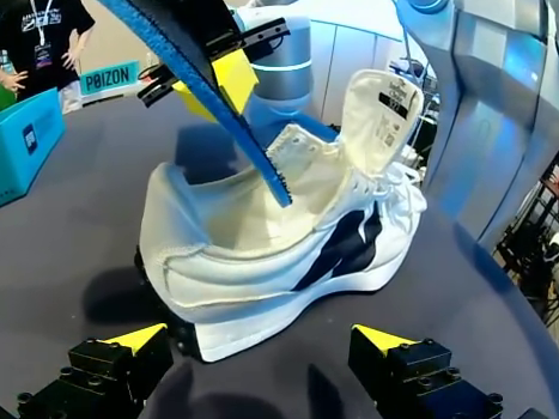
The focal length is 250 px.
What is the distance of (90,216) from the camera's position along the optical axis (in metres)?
0.250

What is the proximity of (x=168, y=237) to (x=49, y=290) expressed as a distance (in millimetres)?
187

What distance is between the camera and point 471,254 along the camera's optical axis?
0.275 meters

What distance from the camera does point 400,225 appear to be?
0.215 metres

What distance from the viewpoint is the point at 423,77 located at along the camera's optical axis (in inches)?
81.21

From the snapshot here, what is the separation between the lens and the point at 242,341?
0.508 ft

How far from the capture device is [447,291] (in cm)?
22.3

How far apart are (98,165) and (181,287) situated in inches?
14.24

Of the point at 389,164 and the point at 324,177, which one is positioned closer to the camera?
the point at 389,164

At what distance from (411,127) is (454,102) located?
60.8 cm

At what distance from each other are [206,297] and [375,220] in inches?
5.50

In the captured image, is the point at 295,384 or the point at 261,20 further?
the point at 261,20

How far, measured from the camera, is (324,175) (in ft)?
0.684

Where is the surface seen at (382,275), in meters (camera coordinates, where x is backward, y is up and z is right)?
(-0.209, -0.058, 0.093)

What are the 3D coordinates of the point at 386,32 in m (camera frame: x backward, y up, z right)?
(-1.443, 1.346, 0.820)

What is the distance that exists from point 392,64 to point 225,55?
314.7 cm

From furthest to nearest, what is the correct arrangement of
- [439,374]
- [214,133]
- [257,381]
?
1. [214,133]
2. [257,381]
3. [439,374]

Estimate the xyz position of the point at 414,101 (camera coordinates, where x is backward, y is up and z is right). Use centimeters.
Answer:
(-14.5, 7.6, 9.4)

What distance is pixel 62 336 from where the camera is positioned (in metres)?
0.131

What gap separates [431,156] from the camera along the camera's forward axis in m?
0.690

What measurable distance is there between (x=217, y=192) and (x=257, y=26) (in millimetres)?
141

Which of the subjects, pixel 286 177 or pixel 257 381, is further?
pixel 286 177

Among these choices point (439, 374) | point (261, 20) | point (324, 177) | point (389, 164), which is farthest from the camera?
point (261, 20)
